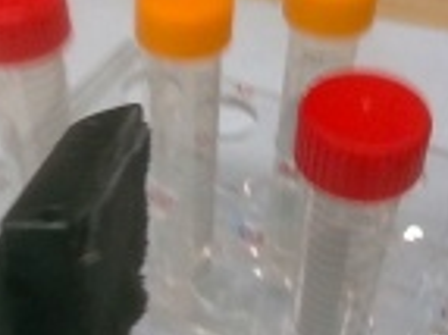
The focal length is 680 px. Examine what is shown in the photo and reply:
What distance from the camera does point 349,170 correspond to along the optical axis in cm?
10.0

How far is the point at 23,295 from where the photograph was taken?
7.2 centimetres

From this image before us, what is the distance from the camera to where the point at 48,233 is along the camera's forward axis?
2.75 inches

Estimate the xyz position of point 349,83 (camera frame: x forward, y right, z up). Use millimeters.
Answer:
(107, 20, 14)

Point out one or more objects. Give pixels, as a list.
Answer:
- red-capped tube (352, 217)

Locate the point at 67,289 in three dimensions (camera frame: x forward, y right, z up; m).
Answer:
(0.072, -0.016, -0.013)

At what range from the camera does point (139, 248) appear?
0.311 feet

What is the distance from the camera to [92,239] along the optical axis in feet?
0.238

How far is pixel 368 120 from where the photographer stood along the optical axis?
102 millimetres

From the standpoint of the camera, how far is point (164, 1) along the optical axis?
13.6 cm

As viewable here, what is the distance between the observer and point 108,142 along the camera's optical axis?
0.291ft
